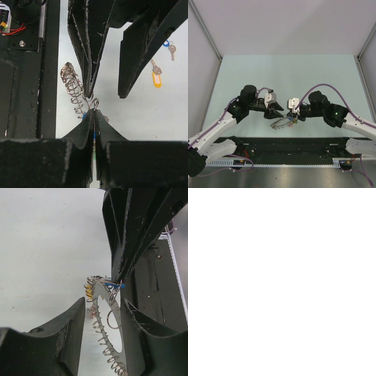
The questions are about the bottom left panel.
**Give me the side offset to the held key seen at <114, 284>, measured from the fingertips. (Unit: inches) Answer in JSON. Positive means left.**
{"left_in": -0.5}

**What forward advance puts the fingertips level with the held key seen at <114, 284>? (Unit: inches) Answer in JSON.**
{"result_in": 0.6}

